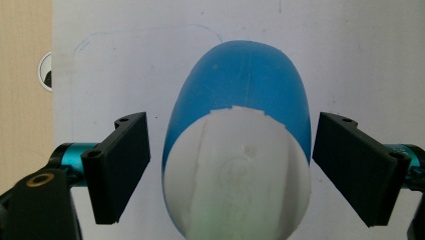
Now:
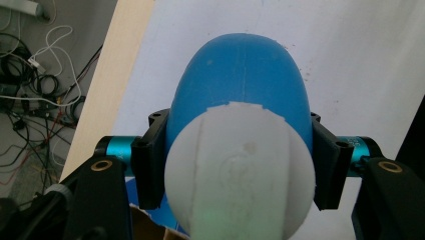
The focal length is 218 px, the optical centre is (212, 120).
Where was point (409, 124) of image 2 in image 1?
out of view
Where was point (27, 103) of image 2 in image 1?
out of view
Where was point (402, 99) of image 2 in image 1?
out of view
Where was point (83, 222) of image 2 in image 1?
on the gripper
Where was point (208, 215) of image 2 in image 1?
moved
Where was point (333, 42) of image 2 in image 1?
[352, 59]
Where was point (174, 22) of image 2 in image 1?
[93, 116]
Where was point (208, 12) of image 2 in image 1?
[141, 82]
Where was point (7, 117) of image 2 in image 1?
out of view
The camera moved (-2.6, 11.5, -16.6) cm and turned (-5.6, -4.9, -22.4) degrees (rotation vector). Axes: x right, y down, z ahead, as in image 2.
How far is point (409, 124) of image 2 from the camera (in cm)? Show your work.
Match in image 1: out of view, so can't triangulate
Estimated depth ≈ 35.9 cm
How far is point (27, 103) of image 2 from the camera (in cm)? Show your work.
Match in image 1: out of view, so can't triangulate
Estimated depth ≈ 126.6 cm
